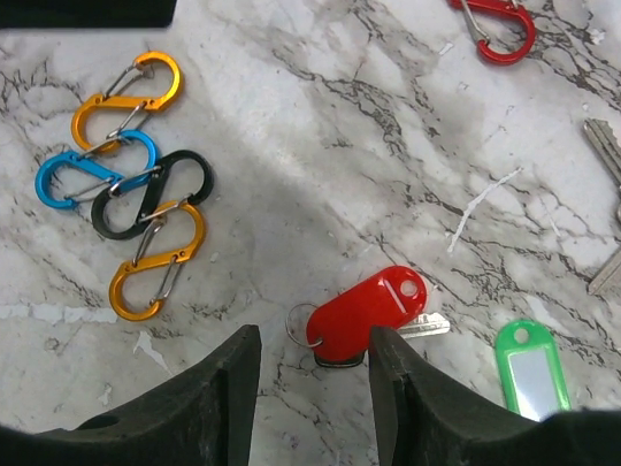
A point further along the ray from the green-tagged key at (530, 374) past the red-tagged key at (367, 313) lies on which side of the red-tagged key at (367, 313), right or left?
[A] left [B] right
Answer: A
With a barrier placed midway between the red-tagged key at (367, 313) and the green-tagged key at (530, 374), which side of it in the image, left or right, would the arm reach to grab the green-tagged key at (530, 374)?
[A] right [B] left
Answer: A
